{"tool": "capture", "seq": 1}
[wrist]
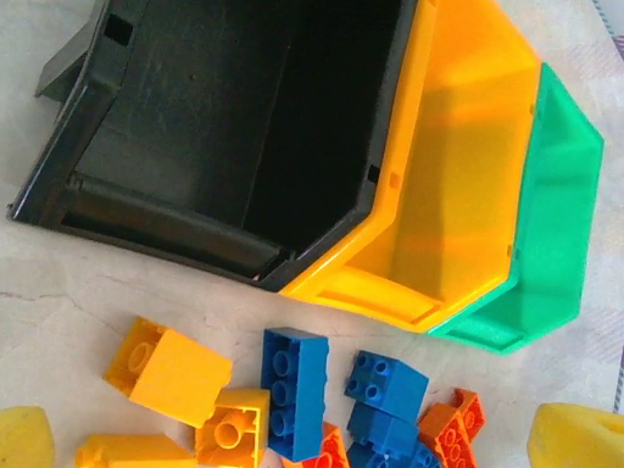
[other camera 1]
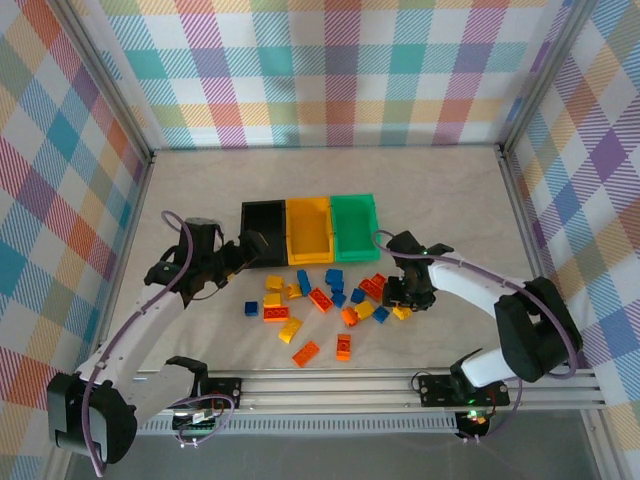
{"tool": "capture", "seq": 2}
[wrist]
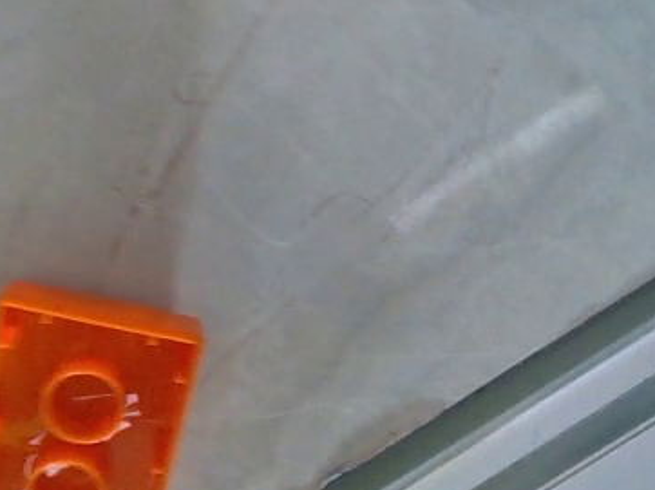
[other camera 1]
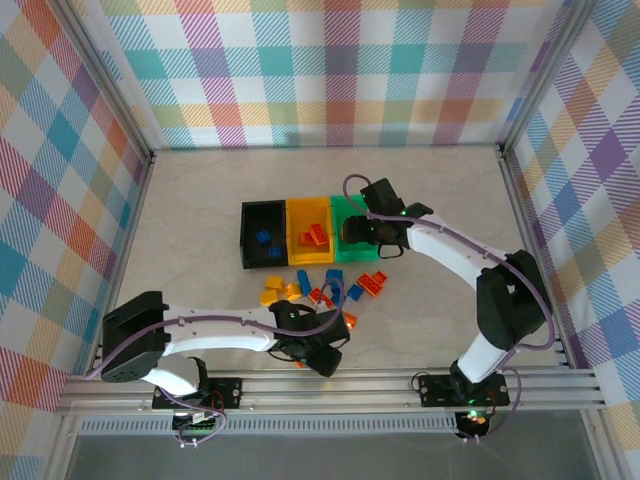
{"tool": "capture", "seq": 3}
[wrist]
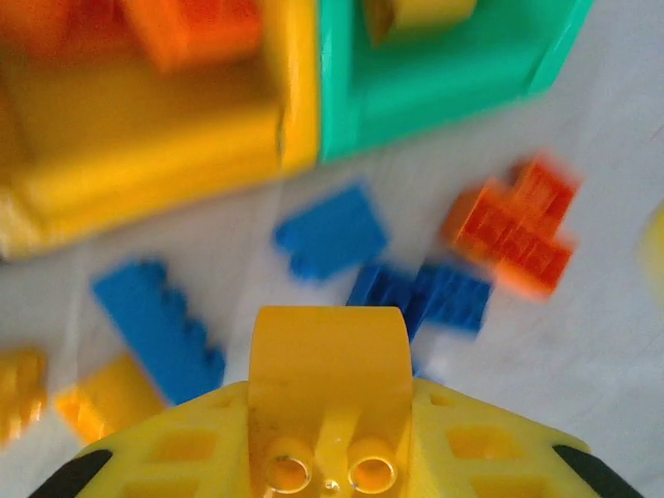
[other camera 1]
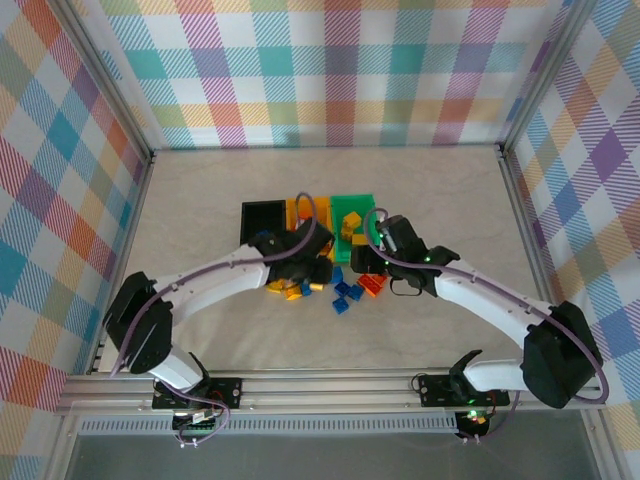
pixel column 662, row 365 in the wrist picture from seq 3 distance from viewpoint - 25cm
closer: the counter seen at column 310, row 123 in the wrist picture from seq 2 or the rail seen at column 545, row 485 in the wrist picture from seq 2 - the counter
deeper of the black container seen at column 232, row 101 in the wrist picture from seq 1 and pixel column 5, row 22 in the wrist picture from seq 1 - the black container seen at column 232, row 101 in the wrist picture from seq 1
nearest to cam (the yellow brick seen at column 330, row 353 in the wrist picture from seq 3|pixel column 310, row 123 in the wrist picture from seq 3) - the yellow brick seen at column 330, row 353 in the wrist picture from seq 3
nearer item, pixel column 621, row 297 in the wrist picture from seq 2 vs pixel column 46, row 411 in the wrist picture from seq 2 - pixel column 46, row 411 in the wrist picture from seq 2
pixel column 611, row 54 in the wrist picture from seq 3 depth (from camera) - 24cm
